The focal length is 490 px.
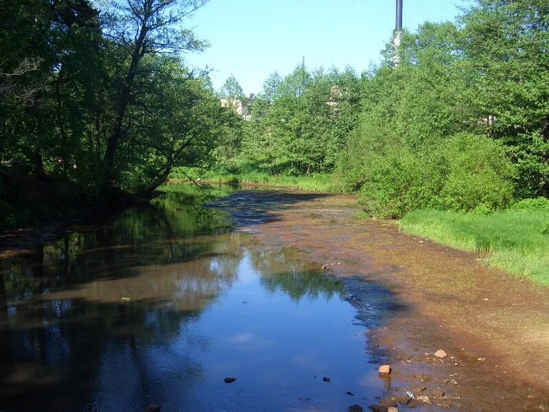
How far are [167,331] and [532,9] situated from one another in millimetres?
24483

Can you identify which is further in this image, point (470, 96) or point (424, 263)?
point (470, 96)

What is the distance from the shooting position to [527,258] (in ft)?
46.2

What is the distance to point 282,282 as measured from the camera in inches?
563

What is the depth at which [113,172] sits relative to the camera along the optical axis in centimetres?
2825

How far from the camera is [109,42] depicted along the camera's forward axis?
26625 millimetres

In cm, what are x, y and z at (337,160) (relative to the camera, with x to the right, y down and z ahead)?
(610, -444, 4772)

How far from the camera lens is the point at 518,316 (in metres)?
10.5

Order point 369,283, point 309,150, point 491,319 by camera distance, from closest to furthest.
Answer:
point 491,319 → point 369,283 → point 309,150

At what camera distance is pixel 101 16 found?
2697 centimetres

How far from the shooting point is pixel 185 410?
713 cm

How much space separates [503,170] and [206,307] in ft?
51.3

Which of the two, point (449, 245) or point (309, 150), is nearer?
point (449, 245)

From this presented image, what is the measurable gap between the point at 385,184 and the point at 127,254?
1286 cm

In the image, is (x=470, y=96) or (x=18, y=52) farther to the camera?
(x=470, y=96)

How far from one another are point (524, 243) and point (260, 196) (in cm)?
2815

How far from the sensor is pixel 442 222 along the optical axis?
20.1 metres

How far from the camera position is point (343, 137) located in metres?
54.2

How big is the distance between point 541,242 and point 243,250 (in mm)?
10068

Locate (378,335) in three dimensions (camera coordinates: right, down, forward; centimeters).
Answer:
(213, 265, 1004)

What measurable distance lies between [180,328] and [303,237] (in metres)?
11.2

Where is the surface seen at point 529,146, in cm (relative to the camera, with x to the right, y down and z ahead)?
(1201, -280, 2312)

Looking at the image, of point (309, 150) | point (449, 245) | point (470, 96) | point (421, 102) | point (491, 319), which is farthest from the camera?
point (309, 150)
